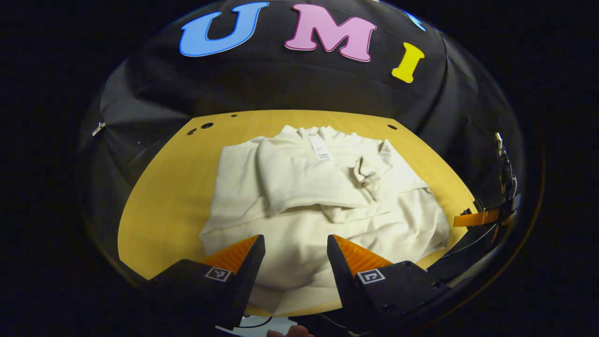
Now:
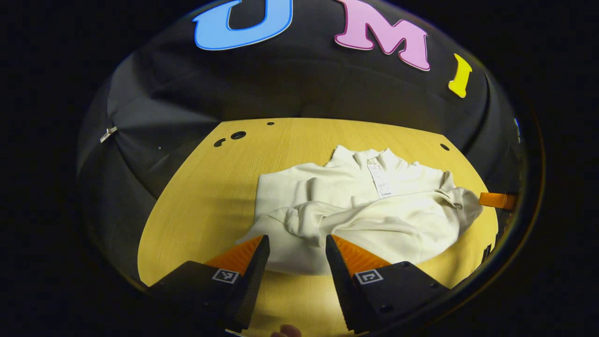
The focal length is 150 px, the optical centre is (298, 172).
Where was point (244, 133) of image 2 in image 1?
[212, 123]
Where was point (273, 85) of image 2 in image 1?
[236, 84]
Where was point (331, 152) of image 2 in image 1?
[279, 130]
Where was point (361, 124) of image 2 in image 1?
[311, 112]
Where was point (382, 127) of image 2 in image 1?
[329, 113]
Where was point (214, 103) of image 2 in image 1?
[188, 100]
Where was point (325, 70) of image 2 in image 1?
[277, 69]
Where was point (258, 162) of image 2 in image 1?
[222, 141]
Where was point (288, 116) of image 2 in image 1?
[249, 110]
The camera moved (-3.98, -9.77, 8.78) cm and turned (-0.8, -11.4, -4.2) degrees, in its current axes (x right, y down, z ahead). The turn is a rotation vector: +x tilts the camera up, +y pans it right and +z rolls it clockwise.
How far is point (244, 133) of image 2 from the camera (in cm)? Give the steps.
Same point in image 1: (212, 123)
Lens distortion: too large to triangulate
Depth by eye ~ 48.0 cm
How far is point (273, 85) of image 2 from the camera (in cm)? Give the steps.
Same point in image 1: (236, 84)
Lens distortion: too large to triangulate
Depth by eye ~ 40.6 cm
